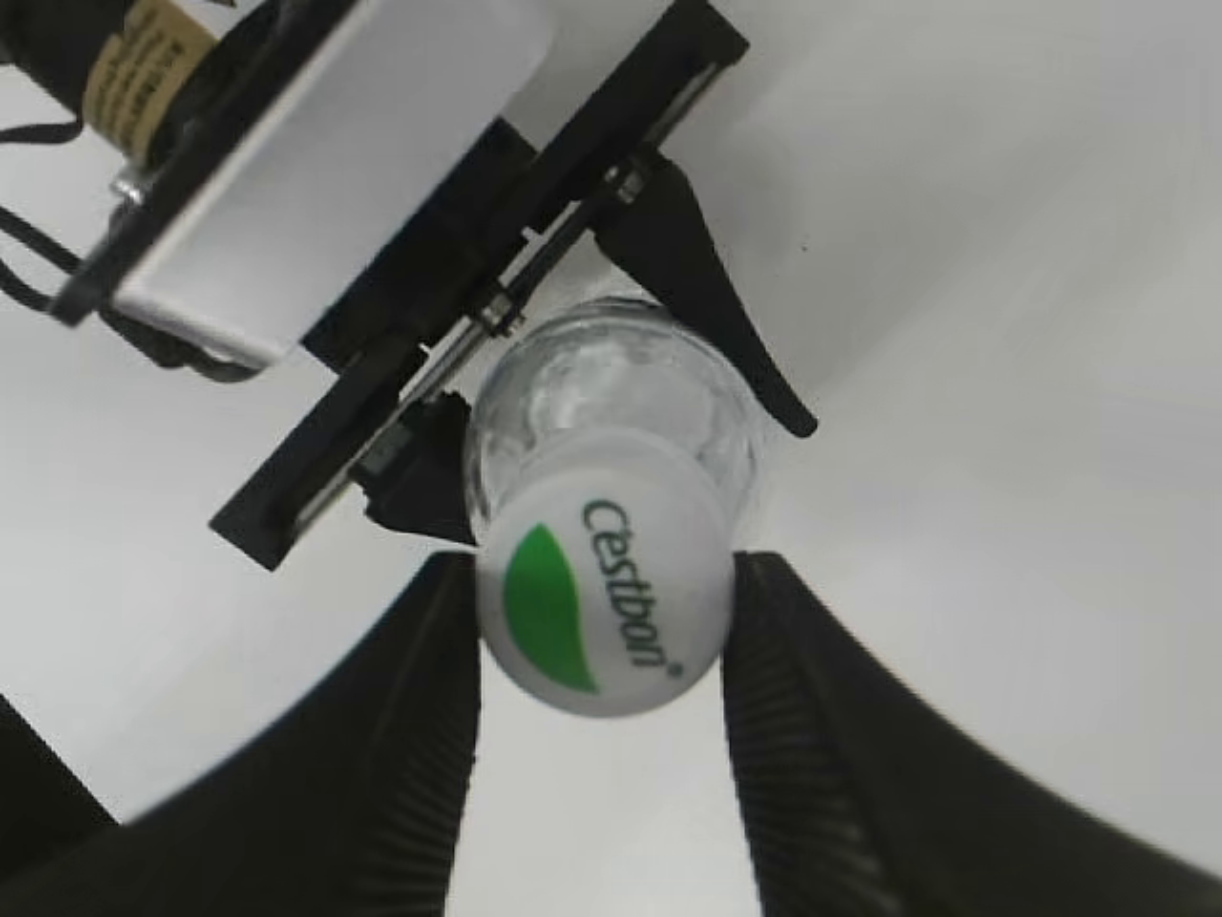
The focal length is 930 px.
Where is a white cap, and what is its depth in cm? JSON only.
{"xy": [604, 568], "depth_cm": 10.3}
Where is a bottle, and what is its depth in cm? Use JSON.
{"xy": [617, 434], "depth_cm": 11.4}
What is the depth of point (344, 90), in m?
0.109
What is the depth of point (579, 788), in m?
0.301
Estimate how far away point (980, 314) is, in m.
0.270
